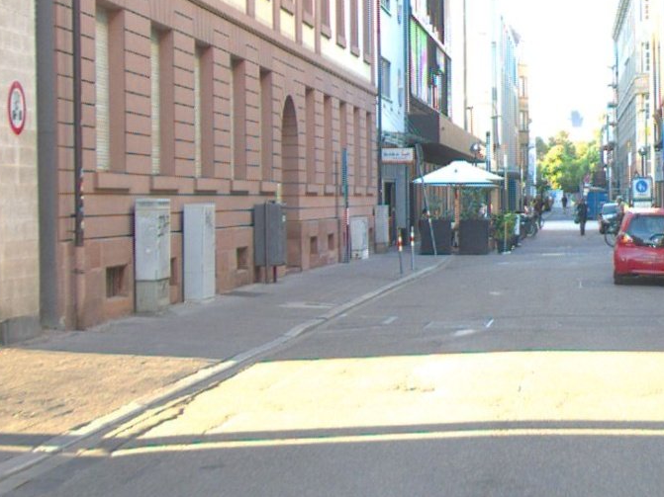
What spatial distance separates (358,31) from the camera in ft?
153

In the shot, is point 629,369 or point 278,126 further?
point 278,126

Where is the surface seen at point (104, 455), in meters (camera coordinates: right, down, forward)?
(-1.53, 1.34, 11.36)

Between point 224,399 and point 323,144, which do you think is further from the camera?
point 323,144

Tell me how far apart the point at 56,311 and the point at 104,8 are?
4452 millimetres

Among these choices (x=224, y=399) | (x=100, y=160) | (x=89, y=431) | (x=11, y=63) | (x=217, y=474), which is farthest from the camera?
(x=100, y=160)

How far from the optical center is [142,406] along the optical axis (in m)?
13.7

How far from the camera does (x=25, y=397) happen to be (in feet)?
46.0

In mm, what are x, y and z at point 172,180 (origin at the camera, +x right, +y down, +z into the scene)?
(-2348, -979, 24551)

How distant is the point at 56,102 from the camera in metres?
19.7

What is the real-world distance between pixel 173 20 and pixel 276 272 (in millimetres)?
8666

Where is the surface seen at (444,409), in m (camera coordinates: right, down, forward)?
(0.89, 1.22, 12.67)

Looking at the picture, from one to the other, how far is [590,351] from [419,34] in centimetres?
4590

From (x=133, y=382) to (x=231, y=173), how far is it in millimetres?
13959

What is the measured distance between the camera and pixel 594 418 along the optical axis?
1168 cm

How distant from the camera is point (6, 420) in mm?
12935

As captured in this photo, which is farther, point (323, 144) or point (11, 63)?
point (323, 144)

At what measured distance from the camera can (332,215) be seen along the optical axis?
134 ft

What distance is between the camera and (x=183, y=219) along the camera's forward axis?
25499 mm

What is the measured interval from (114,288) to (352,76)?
22729 mm

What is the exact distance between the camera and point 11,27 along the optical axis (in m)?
18.2

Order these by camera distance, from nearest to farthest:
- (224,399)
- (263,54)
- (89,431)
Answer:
1. (89,431)
2. (224,399)
3. (263,54)

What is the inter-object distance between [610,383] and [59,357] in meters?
6.07
